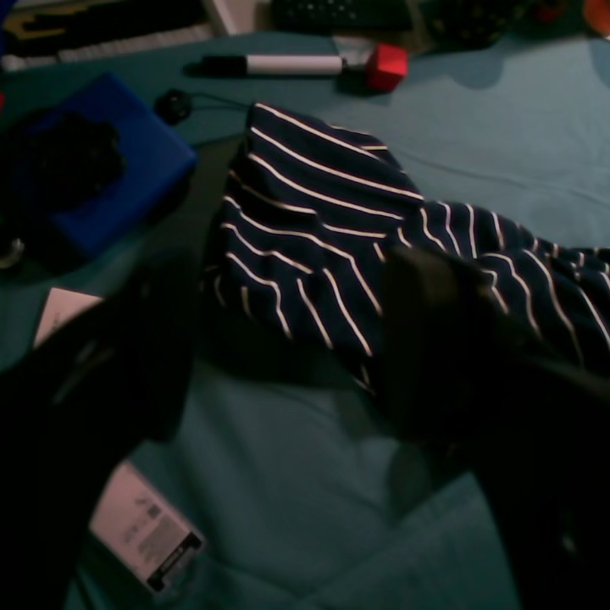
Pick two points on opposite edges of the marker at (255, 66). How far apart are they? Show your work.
True size ≈ 13.9 cm
Endpoints: (200, 66), (345, 66)
Apparent size = 345 − 200 = 145 px
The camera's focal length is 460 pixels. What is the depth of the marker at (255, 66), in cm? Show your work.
Depth = focal length × true size / apparent size = 460 × 13.9 / 145 = 44.1 cm
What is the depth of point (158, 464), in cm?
35.4
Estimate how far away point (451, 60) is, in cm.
49.3
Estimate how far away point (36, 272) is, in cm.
35.3
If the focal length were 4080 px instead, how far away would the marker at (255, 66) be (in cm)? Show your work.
Depth = focal length × true size / apparent size = 4080 × 13.9 / 145 = 391.1 cm
